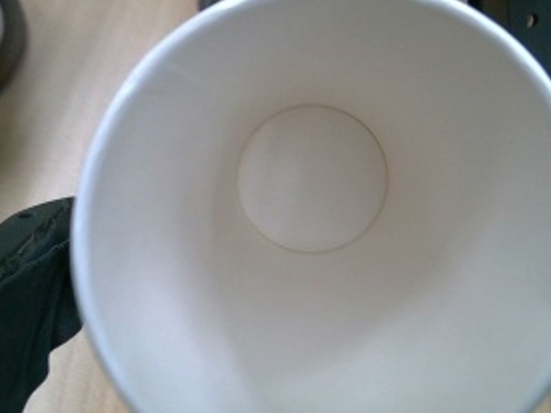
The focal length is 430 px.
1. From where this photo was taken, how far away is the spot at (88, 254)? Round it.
Roughly 6 cm.
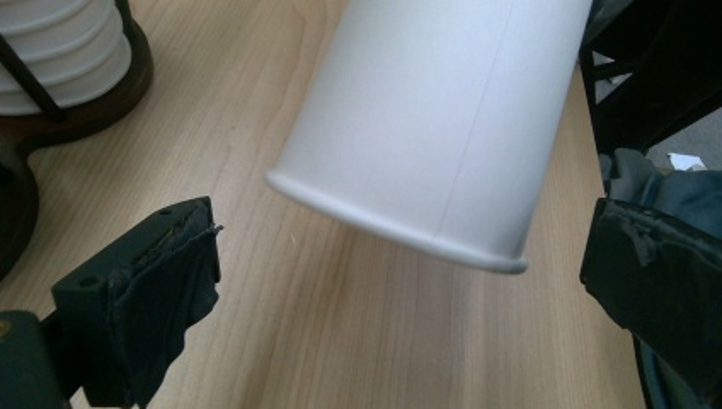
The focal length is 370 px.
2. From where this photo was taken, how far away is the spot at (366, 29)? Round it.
Roughly 8 cm.
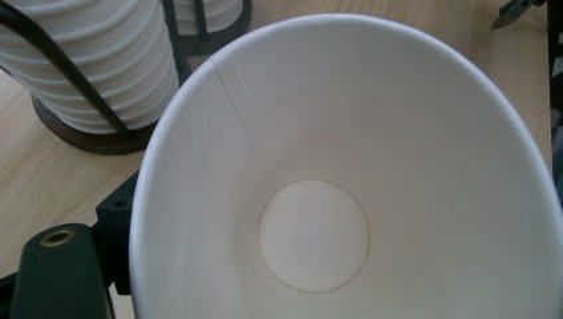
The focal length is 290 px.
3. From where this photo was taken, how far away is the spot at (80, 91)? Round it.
Roughly 13 cm.
